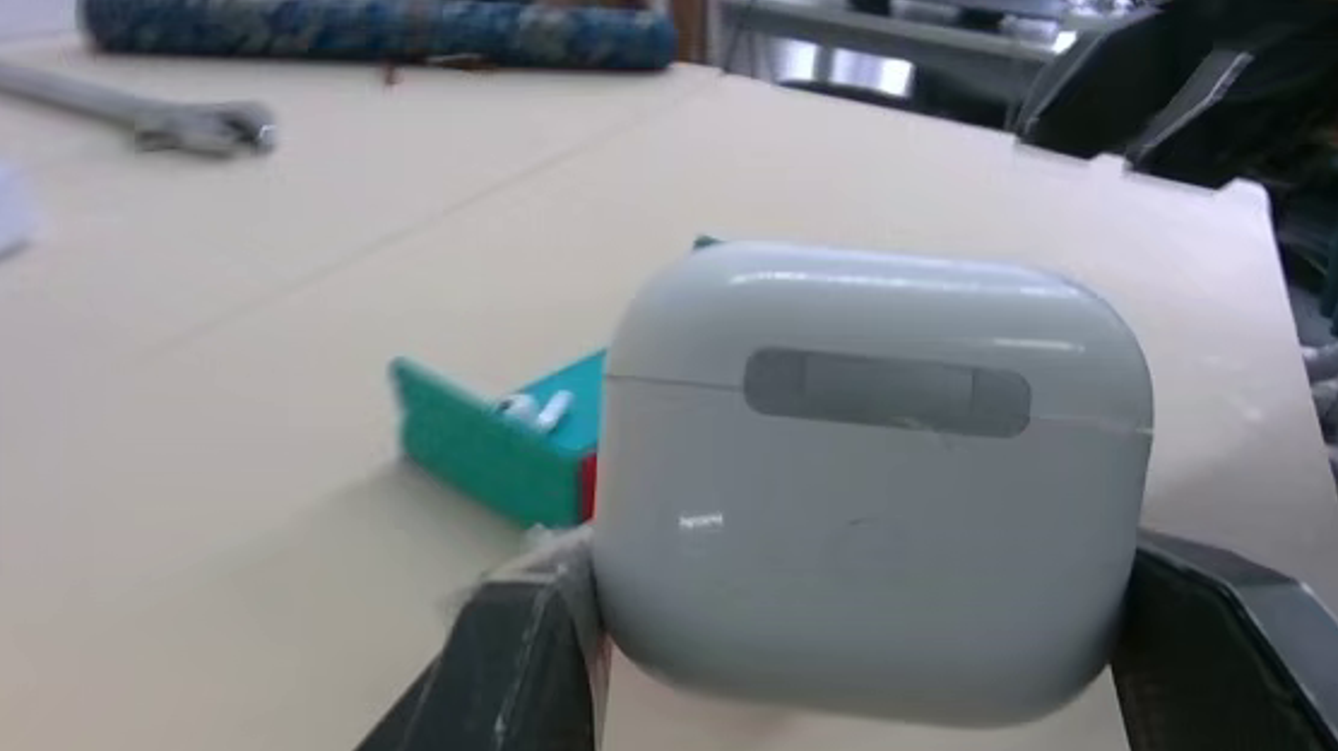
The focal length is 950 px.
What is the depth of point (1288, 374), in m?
0.423
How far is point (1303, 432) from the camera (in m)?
0.378
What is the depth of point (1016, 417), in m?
0.084
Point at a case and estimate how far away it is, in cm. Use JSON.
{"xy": [874, 480], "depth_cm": 8.6}
